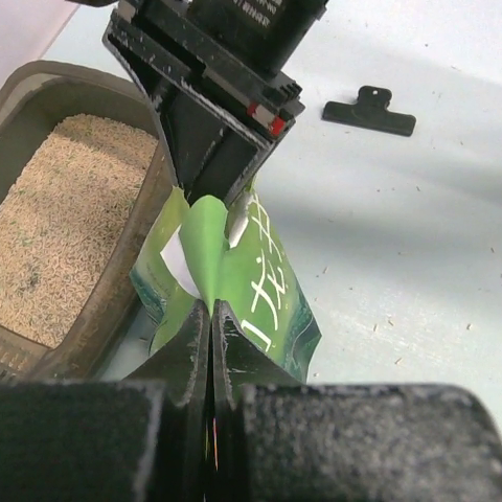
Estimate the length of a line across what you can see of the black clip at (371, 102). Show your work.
True size ≈ 4.7 cm
Opposite edges: (366, 128), (375, 87)
Size in pixels = √((375 - 366)² + (128 - 87)²) = 42 px
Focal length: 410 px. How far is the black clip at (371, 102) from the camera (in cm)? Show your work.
Distance = focal length × true size / size in pixels = 410 × 4.7 / 42 = 45.9 cm
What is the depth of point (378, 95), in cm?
45.8
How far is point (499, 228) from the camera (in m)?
0.408
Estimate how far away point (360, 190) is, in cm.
44.5
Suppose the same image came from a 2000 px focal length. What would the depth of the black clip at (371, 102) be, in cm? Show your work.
Distance = focal length × true size / size in pixels = 2000 × 4.7 / 42 = 223.8 cm
